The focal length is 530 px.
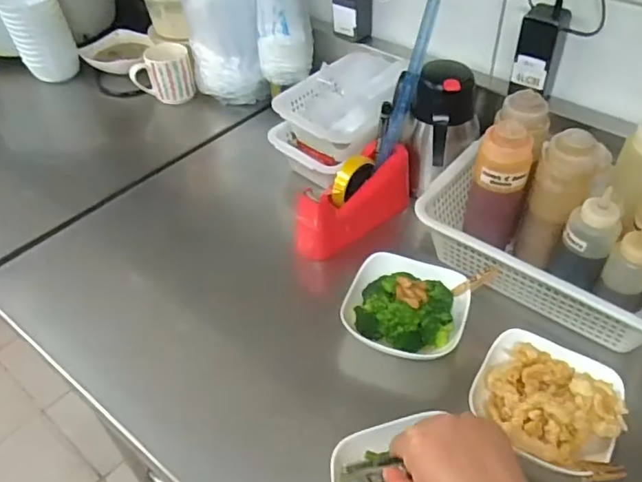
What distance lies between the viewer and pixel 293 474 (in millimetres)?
1005

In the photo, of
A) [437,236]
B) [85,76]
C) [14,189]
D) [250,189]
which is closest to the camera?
[437,236]

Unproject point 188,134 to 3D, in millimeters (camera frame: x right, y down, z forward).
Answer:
(-275, -221, 1125)

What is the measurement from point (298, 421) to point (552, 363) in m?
0.578

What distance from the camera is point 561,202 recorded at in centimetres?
61.3

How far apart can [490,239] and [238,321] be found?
52.9 centimetres

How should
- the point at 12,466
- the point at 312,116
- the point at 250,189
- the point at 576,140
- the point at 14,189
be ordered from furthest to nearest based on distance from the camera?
the point at 12,466 → the point at 14,189 → the point at 250,189 → the point at 312,116 → the point at 576,140

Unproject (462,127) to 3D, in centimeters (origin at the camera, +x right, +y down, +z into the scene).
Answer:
(21.6, -17.3, 79.0)

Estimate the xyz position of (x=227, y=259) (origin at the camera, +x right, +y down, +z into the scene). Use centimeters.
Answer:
(-17.7, 3.5, 102.7)

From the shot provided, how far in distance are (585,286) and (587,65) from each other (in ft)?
1.053

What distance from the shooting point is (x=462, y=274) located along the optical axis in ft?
2.266

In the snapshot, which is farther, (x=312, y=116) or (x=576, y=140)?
(x=312, y=116)

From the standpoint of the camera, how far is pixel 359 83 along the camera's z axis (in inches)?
34.12

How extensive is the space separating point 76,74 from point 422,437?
42.51 inches

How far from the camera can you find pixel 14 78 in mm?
1290

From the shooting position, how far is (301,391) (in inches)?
40.70

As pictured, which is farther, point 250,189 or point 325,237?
point 250,189

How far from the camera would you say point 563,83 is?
29.66 inches

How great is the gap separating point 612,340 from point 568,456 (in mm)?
174

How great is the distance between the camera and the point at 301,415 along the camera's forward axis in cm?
102.3

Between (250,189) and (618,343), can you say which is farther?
(250,189)

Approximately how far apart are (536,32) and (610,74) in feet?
0.415

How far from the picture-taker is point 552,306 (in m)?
0.655
